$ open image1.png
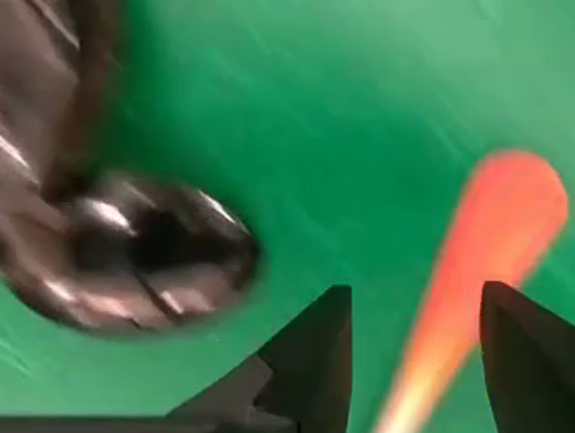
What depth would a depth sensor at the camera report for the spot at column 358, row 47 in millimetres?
122
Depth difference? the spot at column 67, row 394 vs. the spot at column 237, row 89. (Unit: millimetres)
21
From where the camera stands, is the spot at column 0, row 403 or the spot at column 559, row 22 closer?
spot at column 559, row 22
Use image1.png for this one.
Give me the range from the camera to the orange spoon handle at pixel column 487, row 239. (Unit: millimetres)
129
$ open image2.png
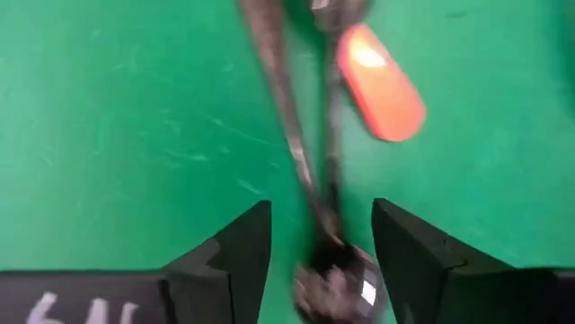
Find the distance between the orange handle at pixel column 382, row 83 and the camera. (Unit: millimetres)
113
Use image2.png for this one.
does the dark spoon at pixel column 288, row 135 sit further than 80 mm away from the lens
yep
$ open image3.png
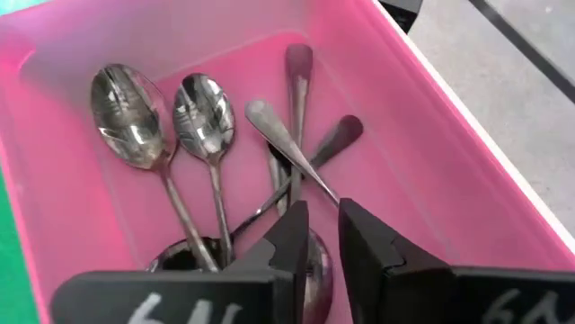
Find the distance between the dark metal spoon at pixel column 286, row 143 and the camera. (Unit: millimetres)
183
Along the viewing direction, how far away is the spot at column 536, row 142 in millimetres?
1126
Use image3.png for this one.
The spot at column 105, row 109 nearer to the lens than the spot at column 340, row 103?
yep
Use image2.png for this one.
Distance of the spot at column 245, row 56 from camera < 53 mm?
nope
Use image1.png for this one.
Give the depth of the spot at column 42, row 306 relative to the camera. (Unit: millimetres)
129
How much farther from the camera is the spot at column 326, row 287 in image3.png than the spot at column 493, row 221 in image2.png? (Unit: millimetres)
24
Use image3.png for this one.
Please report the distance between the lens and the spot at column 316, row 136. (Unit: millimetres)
202
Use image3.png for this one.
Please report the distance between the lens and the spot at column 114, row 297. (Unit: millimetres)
35
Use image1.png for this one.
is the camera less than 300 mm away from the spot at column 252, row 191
yep
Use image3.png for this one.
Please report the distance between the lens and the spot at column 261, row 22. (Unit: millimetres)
213
